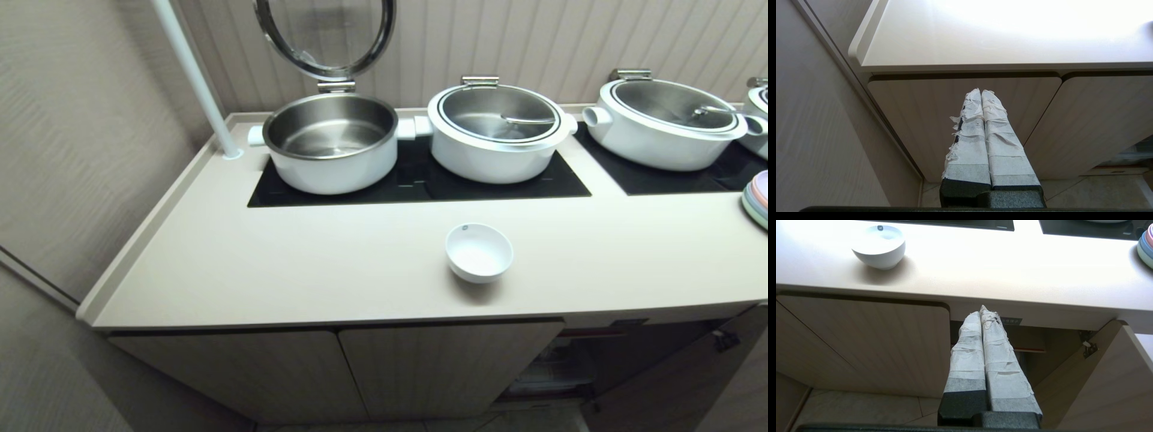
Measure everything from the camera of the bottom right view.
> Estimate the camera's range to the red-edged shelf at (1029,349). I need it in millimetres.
830
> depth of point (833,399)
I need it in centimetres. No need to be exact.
113
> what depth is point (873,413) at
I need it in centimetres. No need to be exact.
111
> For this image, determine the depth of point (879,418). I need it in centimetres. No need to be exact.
109
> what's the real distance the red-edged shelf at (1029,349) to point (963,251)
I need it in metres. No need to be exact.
0.54
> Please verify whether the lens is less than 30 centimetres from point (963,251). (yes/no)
no
